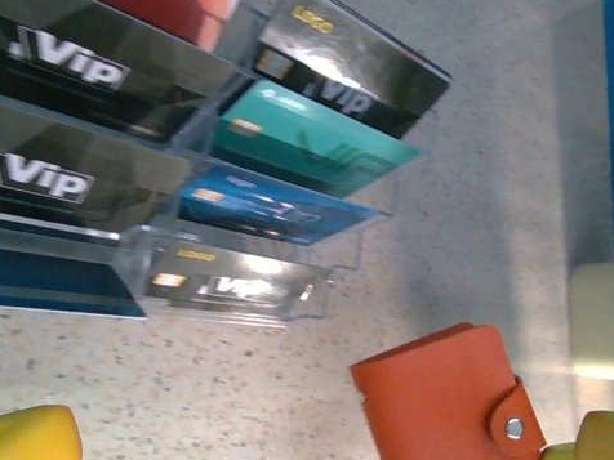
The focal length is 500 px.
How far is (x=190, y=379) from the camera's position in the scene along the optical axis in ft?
0.802

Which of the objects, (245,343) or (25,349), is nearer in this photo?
(25,349)

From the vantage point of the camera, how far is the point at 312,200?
21.3cm

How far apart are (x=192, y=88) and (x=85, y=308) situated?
3.28 inches

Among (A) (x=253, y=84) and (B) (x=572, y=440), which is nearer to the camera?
(A) (x=253, y=84)

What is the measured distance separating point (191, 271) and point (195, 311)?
43 millimetres

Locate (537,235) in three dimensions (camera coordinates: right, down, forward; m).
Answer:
(0.229, 0.005, 0.491)

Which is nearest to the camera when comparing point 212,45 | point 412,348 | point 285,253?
point 212,45

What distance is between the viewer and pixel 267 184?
198 millimetres

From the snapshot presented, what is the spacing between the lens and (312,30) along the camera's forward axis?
0.176 m

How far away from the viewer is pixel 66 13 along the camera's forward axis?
0.455 feet

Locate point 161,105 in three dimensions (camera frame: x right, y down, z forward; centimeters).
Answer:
(-5.0, -4.3, 17.6)

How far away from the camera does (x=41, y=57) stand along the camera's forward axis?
15.1 cm

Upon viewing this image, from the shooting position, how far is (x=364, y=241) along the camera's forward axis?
0.333m

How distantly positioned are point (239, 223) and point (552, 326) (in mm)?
397

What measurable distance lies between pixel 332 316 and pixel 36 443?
0.237 m

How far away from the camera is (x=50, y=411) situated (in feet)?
0.280

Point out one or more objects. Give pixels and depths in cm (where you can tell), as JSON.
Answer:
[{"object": "closed orange-red leather card holder", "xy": [455, 440], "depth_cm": 23.2}, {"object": "clear acrylic slotted tray", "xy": [227, 281]}]
